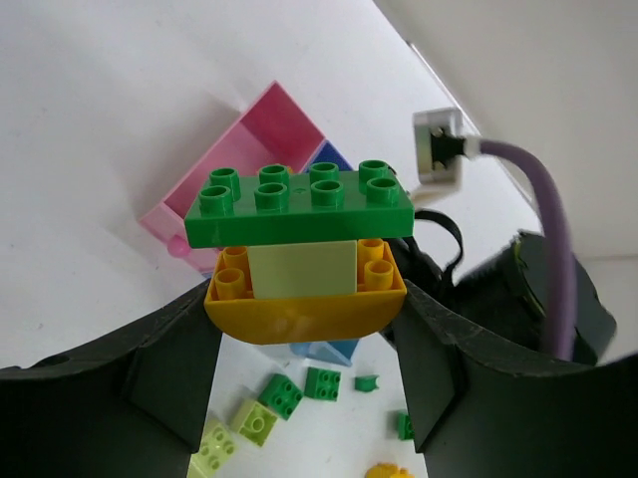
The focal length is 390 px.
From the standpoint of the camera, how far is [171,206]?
0.354 meters

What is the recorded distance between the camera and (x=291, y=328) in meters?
0.124

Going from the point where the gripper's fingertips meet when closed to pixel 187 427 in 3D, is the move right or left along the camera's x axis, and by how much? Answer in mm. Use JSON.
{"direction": "left", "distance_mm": 32}

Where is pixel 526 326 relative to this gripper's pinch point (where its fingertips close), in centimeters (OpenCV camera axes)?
(10.6, 2.4, 3.9)

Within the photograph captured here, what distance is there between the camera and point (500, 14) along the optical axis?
1.821ft

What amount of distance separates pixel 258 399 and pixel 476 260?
17.23 inches

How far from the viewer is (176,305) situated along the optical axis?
0.377 ft

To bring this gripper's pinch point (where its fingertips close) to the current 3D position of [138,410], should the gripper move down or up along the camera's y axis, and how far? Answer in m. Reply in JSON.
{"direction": "down", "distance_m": 0.019}

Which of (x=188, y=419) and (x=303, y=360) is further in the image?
(x=303, y=360)

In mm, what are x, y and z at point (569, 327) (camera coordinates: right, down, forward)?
(113, 38, 176)

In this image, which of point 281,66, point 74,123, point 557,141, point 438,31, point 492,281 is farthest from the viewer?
point 557,141

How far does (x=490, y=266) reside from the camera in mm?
203

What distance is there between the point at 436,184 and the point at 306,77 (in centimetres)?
31.7

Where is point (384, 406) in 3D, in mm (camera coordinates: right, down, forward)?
(78, 203, 485)

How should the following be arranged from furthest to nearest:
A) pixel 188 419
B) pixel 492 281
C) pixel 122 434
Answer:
pixel 492 281 > pixel 188 419 > pixel 122 434

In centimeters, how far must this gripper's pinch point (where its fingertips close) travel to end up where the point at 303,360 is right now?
29.5

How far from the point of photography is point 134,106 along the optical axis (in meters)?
0.349

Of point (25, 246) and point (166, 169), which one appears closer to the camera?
point (25, 246)

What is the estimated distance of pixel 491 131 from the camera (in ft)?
2.397

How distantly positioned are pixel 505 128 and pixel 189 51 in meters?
0.572

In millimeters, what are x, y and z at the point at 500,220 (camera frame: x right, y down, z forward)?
(332, -45, 719)

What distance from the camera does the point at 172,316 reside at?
0.346ft

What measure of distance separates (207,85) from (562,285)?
363 mm

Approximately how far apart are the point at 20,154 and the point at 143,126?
3.80 inches

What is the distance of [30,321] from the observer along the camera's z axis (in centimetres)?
28.5

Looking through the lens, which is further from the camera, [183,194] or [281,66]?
[281,66]

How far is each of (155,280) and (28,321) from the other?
3.68 inches
